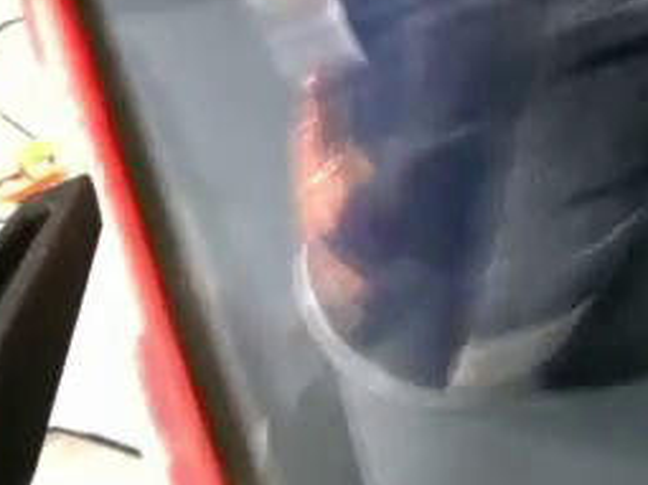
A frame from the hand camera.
[request] Estimate how far from the lens the spot at (x=270, y=405) is.
[reply] 193 mm.
[request] please estimate depth for the spot at (x=19, y=146)
[reply] 1310 mm.
[request] Let me check the distance from the spot at (x=270, y=405) to the spot at (x=19, y=146).
[reply] 1220 mm.
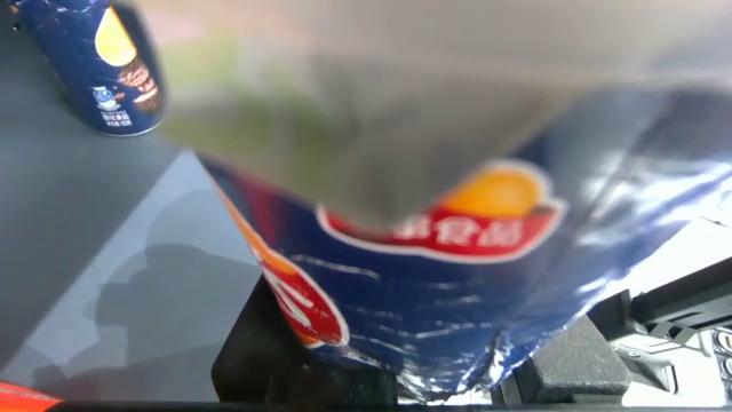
[request] Estimate how far from the lens the spot at (x=690, y=288) is.
[reply] 409 mm.
[request] please estimate depth for the spot at (x=136, y=199)
[reply] 271 mm.
[request] Let me check the distance from the spot at (x=125, y=303) to the spot at (x=690, y=288).
[reply] 541 mm.
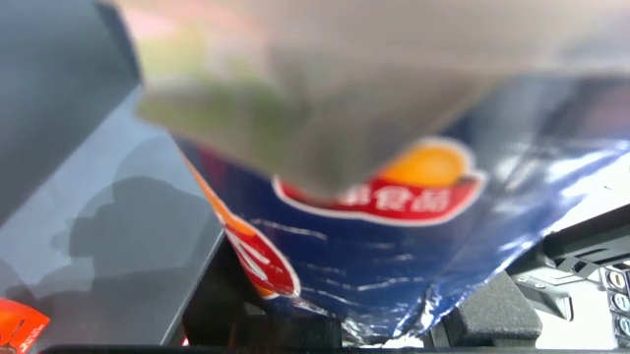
[request] Estimate how far from the lens the spot at (x=22, y=195) is.
[reply] 208 mm.
[request] please estimate depth for the spot at (x=110, y=156)
[reply] 235 mm.
[request] Let me check the distance from the spot at (x=160, y=151) to the spot at (x=33, y=291).
[reply] 116 mm.
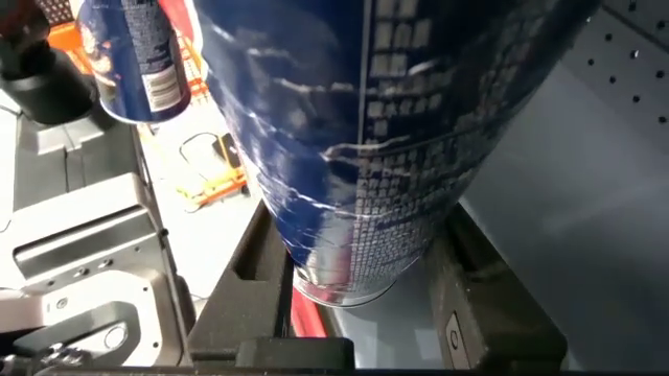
[request] Estimate how far from the lens the spot at (x=650, y=169) is.
[reply] 274 mm.
[request] please estimate depth for the spot at (x=645, y=174)
[reply] 272 mm.
[request] Let me check the distance from the spot at (x=78, y=157) to the spot at (x=601, y=141).
[reply] 574 mm.
